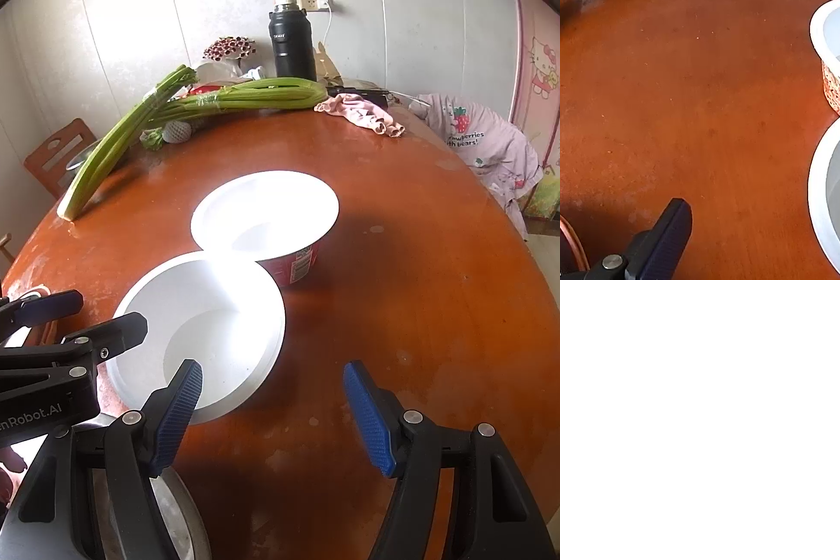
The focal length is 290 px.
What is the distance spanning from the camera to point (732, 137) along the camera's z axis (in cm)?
19.4

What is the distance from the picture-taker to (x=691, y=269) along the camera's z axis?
0.515 feet

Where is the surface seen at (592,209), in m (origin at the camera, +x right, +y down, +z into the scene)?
(-0.076, 0.047, 0.186)

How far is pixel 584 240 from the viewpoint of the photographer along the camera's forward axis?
0.580ft

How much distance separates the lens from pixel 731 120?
7.93 inches

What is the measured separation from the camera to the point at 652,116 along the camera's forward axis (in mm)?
215

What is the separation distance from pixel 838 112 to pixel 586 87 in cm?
21.2

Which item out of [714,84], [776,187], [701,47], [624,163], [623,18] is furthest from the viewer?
[623,18]

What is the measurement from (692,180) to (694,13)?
17.5 cm

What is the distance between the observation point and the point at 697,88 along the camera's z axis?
22.0cm

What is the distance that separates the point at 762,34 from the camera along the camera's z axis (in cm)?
24.1

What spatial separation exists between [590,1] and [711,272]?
339 mm

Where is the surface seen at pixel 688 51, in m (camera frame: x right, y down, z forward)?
(-0.013, -0.076, 0.244)

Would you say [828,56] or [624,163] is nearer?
[828,56]

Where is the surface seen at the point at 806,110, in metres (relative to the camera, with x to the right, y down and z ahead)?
(0.075, -0.021, 0.195)

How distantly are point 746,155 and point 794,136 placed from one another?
0.117 ft

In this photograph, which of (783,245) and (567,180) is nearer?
(783,245)

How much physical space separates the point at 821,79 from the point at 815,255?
13.4 cm

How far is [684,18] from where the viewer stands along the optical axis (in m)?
0.269

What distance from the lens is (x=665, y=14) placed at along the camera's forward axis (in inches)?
10.99

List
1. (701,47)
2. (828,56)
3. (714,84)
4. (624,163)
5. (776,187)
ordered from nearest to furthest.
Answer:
1. (828,56)
2. (776,187)
3. (624,163)
4. (714,84)
5. (701,47)

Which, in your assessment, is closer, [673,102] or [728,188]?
[728,188]

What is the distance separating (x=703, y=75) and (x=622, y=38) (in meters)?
0.106
